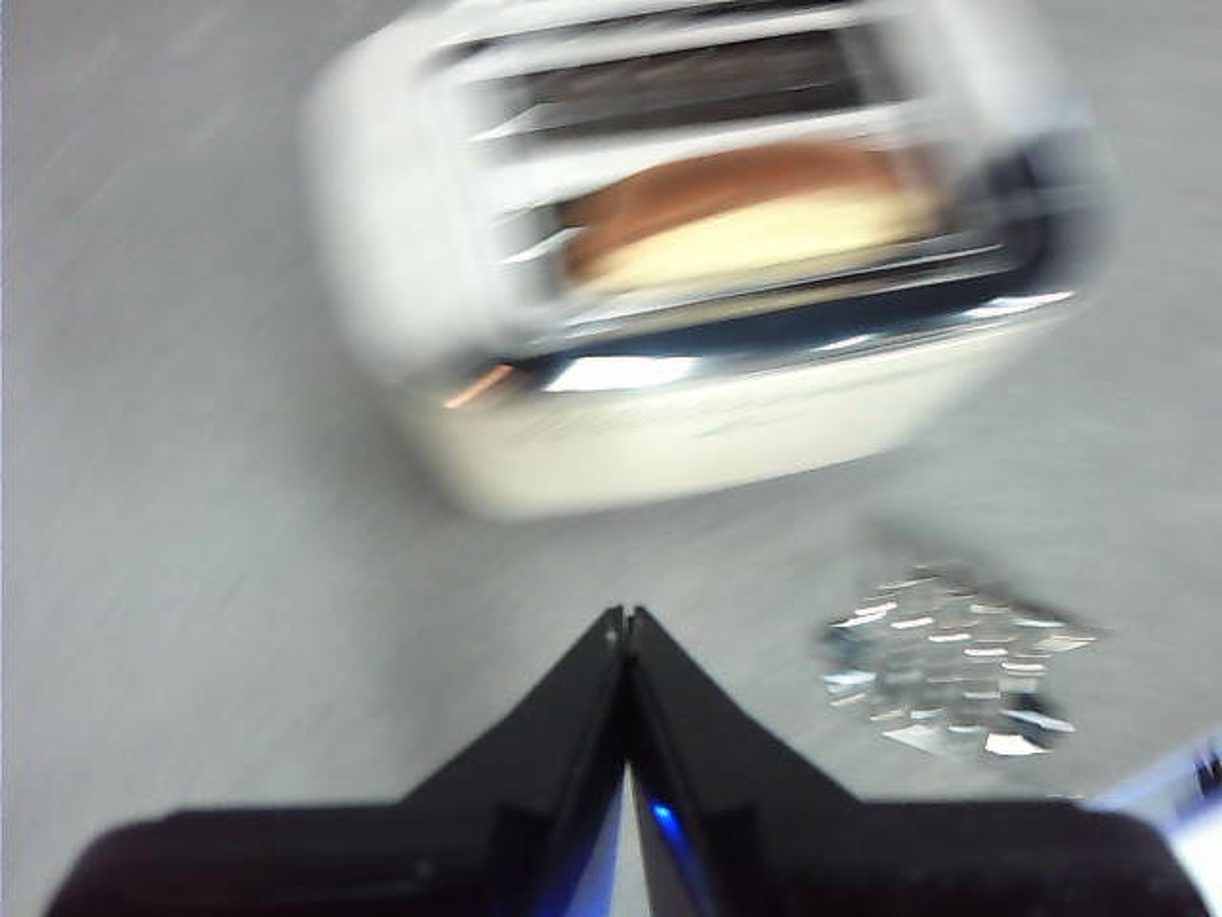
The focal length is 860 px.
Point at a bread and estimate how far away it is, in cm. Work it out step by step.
Pixel: (783, 209)
Edge pixels: (572, 241), (918, 188)
Apparent size = sqrt((918 - 572)^2 + (241 - 188)^2) = 350 px
Actual size ≈ 11.6 cm
Distance = focal length * actual size / apparent size = 860 * 11.6 / 350 = 28.5 cm
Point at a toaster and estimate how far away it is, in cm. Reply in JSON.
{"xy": [548, 396], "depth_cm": 26.2}
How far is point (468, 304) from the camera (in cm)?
26.1
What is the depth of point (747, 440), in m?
0.342
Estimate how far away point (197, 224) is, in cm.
46.8
